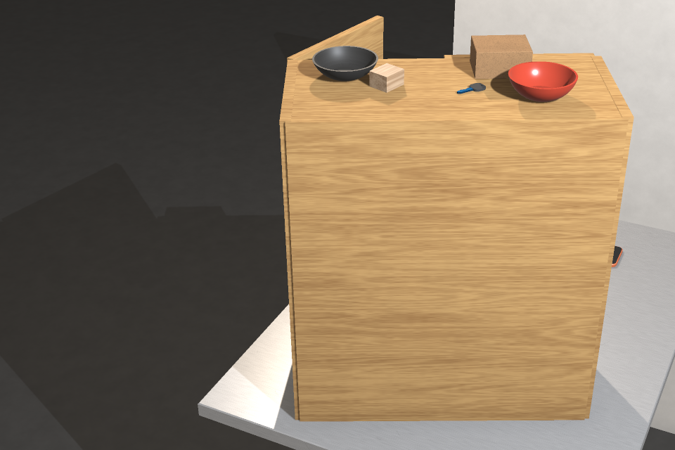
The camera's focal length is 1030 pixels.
Give the depth of the block near (387, 77) relative to the camera. -> 1.52 m
The spot at (208, 200) and the bowl near (345, 62): which one is nearer to the camera? -> the bowl near (345, 62)
the depth at the spot at (331, 100)? -> 1.51 m
Could you estimate how much farther the spot at (13, 129) is from the camera than the spot at (503, 47)? -> 3.04 m
I want to know how far the box near (498, 55) is from the camera. -> 1.55 m
